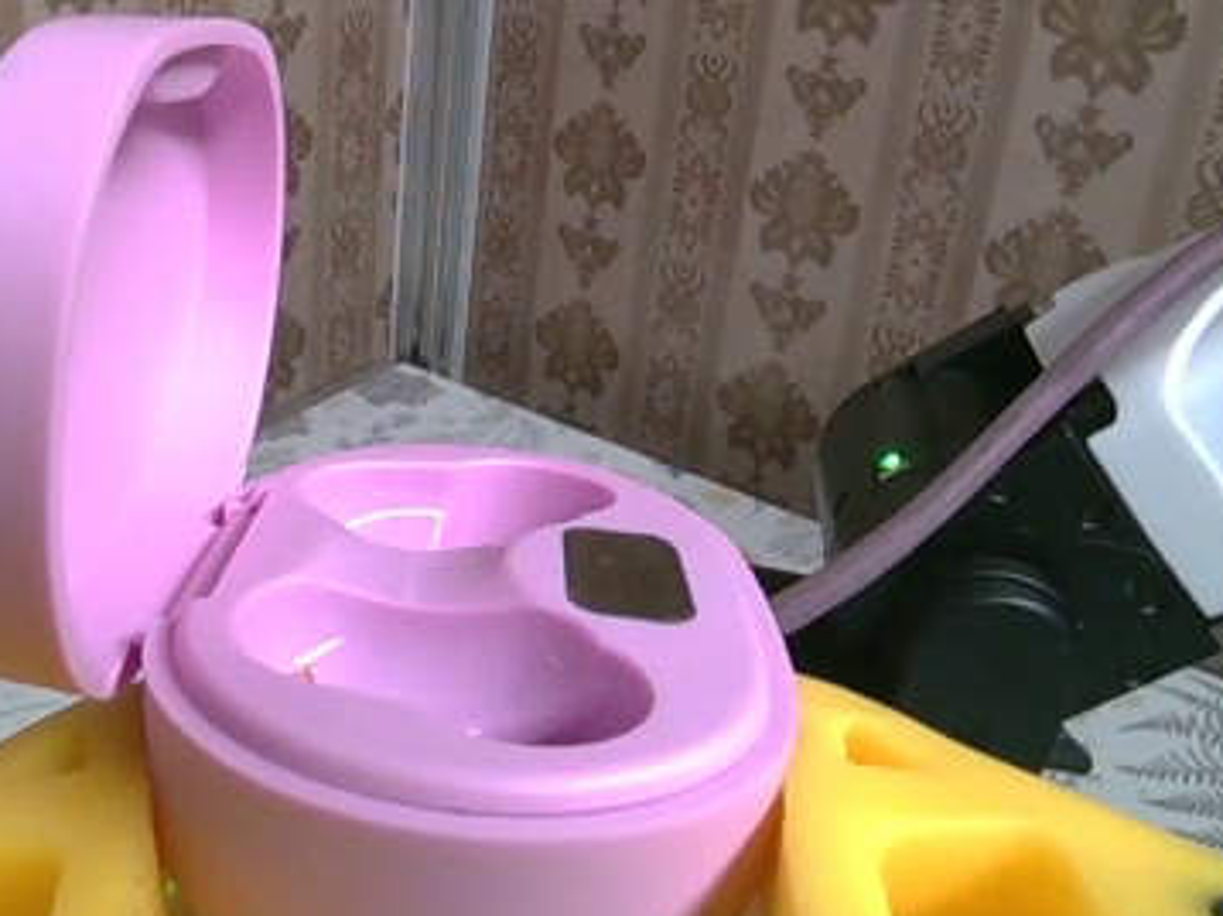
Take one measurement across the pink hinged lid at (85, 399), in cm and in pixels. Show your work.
Real span ≈ 4.1 cm
Edge pixels: (59, 684), (120, 17)
Span in pixels = sqrt((120 - 59)^2 + (684 - 17)^2) = 670 px
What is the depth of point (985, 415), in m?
0.28
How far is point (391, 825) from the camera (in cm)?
6.6
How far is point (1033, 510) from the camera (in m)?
0.26
